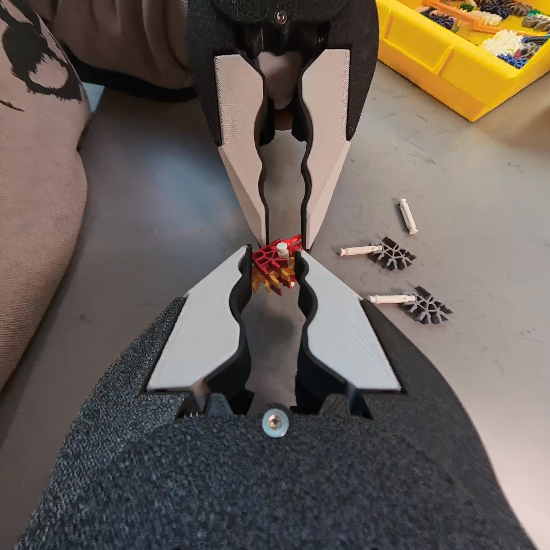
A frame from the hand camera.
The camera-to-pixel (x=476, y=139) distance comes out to 23.9 centimeters.
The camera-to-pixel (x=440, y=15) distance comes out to 30.7 centimeters.
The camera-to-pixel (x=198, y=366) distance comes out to 6.8 centimeters.
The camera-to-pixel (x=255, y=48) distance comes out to 12.0 centimeters.
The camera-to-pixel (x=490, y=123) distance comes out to 24.8 centimeters.
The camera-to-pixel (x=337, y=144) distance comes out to 12.7 centimeters.
